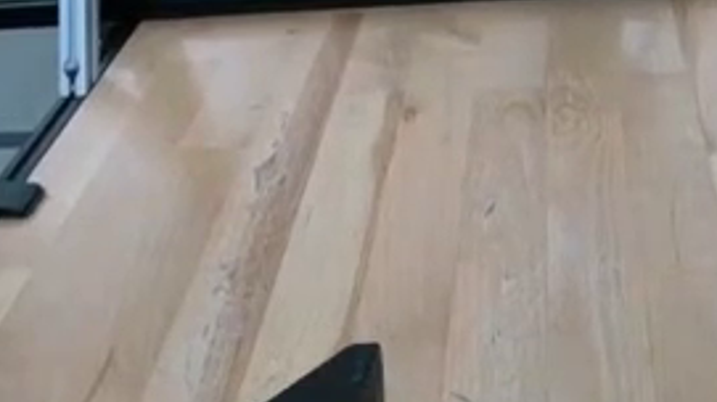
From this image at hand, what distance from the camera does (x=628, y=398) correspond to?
0.347 meters

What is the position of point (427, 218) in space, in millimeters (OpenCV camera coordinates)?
(39, 9, 464)

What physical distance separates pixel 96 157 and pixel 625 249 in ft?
1.103

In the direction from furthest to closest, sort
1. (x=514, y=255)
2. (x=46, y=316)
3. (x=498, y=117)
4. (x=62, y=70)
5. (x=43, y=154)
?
1. (x=62, y=70)
2. (x=43, y=154)
3. (x=498, y=117)
4. (x=46, y=316)
5. (x=514, y=255)

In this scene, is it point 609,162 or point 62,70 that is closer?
point 609,162

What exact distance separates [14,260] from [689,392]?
1.194ft

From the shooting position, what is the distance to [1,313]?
0.470 m

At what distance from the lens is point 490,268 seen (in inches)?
16.74

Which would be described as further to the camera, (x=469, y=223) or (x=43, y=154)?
(x=43, y=154)

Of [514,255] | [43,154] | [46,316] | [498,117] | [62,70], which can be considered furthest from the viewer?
[62,70]

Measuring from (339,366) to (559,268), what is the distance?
332mm

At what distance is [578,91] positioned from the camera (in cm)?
53.3

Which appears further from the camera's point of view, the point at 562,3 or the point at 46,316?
the point at 562,3

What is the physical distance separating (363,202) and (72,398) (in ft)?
0.578

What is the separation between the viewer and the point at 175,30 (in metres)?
0.694

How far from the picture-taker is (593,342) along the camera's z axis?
1.230 feet

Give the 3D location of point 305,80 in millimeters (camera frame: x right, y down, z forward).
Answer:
(-33, -82, 603)

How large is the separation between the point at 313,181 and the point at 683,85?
23.7cm

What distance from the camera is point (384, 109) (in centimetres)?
55.6

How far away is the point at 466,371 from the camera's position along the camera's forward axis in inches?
14.84

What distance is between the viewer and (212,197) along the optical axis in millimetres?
515

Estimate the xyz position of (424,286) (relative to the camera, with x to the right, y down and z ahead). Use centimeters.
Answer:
(3.4, 4.3, 42.4)

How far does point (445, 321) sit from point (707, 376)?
123mm
